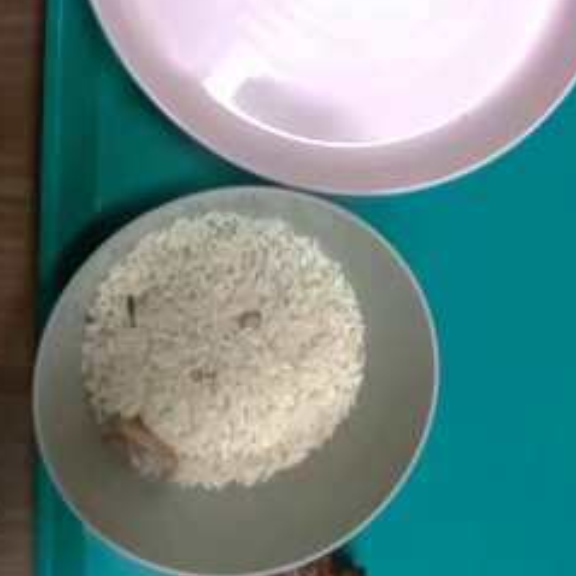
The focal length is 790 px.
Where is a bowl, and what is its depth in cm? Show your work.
Location: (232, 533)
Edge pixels: (34, 384), (437, 384)
Span in pixels = 437 - 34 = 403 px
True span ≈ 12.1 cm
Distance = focal length · true span / span in pixels = 790 · 12.1 / 403 = 23.7 cm
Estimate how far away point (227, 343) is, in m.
0.254
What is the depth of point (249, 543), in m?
0.248
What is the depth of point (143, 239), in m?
0.251
